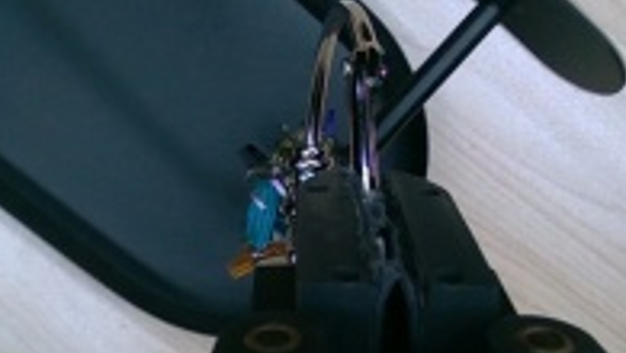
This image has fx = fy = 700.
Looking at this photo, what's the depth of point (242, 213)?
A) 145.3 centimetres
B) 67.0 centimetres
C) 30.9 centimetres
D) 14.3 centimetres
C)
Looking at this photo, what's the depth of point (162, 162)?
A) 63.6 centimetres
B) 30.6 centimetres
B)
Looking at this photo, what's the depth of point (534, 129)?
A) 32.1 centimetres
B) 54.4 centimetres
A)
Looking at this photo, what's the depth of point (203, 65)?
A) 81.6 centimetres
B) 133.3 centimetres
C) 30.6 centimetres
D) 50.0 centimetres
C)
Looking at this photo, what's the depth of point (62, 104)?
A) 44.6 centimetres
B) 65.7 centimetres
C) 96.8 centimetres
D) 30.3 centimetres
D)
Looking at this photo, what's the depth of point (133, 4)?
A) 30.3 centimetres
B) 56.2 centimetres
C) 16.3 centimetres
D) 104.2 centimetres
A)
